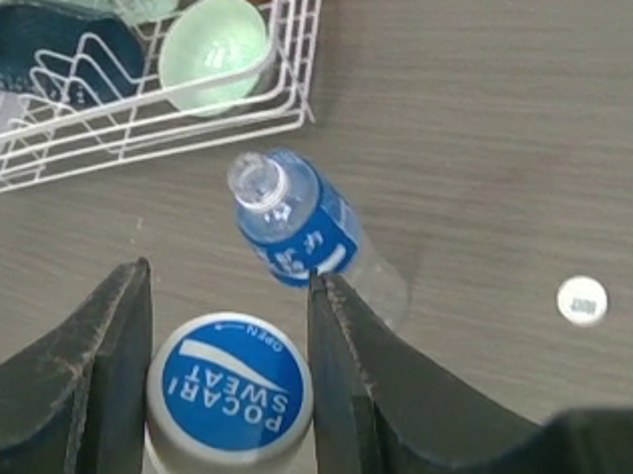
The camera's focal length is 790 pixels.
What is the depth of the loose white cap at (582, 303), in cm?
53.7
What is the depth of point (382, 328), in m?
0.110
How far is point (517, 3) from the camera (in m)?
0.663
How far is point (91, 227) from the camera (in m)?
0.776
